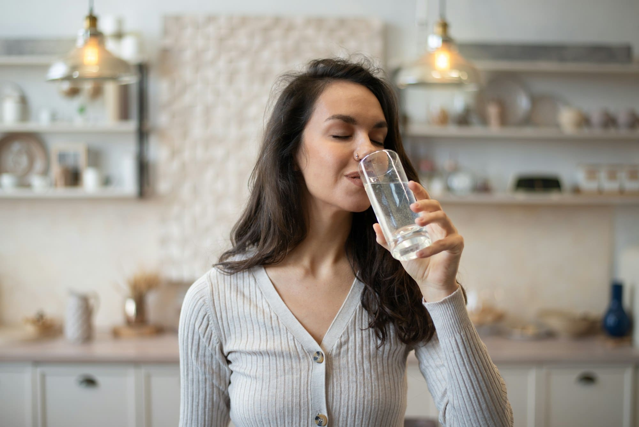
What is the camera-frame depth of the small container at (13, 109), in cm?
307.8
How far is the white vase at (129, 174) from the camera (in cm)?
308.4
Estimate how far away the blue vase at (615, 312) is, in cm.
294.3
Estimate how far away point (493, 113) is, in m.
3.117
